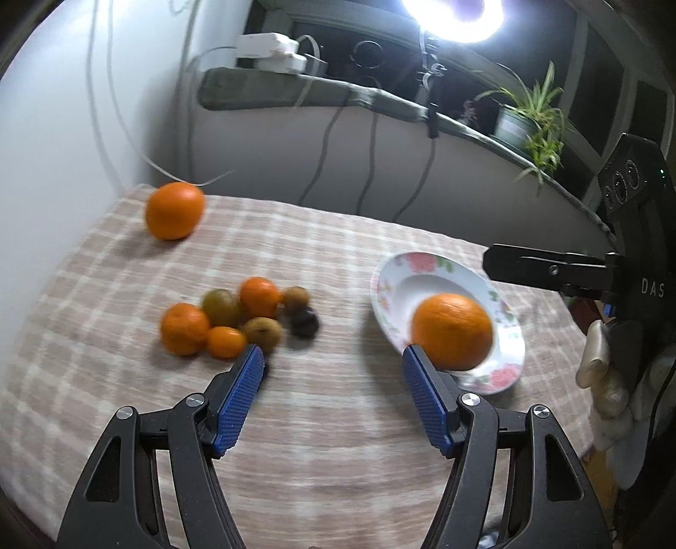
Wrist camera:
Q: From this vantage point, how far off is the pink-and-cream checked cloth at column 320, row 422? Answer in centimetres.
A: The camera is 15.9cm from the pink-and-cream checked cloth at column 320, row 422.
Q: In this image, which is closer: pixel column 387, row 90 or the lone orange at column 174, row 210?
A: The lone orange at column 174, row 210 is closest.
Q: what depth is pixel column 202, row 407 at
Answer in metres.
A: About 0.070m from the camera.
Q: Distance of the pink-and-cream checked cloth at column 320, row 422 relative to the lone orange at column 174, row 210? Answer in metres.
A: Close to 0.243m.
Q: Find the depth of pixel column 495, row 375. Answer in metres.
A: Somewhere near 0.190m.
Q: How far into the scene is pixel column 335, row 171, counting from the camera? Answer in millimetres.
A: Its depth is about 471mm.
